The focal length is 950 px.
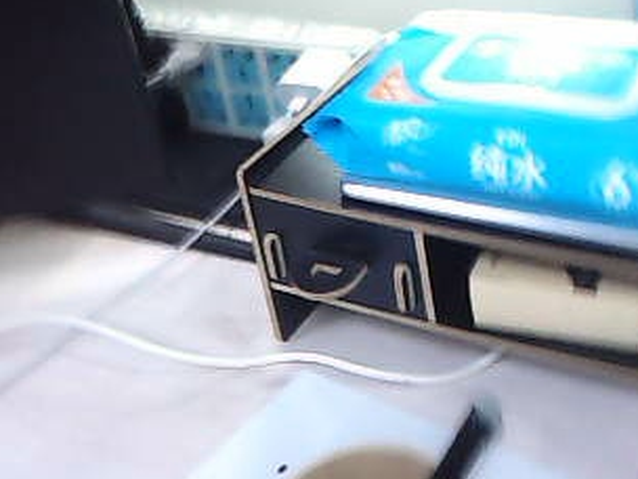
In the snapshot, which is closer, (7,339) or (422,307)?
(422,307)

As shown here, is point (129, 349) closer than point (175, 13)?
Yes

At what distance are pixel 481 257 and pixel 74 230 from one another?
1.168 ft

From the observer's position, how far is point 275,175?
1.734 ft

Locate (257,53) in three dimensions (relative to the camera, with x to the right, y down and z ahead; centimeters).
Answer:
(-4.9, -14.5, 75.0)

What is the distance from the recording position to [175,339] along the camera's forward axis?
2.000 ft

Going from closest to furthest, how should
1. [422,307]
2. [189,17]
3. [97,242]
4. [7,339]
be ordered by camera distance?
[422,307]
[7,339]
[97,242]
[189,17]

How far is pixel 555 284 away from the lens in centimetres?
46.6

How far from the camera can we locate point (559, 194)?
1.403ft

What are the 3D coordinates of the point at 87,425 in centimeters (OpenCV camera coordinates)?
(-12.6, 10.1, 56.1)

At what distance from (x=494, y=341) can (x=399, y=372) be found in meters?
0.073

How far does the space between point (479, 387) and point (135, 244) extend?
0.291m

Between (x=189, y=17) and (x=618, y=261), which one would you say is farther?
(x=189, y=17)

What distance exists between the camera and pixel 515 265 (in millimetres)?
482

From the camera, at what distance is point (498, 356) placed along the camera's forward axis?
1.761 ft

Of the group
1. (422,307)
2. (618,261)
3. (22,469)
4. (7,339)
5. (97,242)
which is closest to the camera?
(618,261)

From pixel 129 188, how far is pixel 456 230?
0.915 ft

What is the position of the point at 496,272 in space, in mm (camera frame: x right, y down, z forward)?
(90, 17, 481)

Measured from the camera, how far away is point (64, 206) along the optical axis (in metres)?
0.668

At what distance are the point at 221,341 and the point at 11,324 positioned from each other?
146mm

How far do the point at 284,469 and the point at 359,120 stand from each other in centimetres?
18.2

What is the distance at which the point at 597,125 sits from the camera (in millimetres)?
417

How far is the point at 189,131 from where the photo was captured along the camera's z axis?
0.829 metres
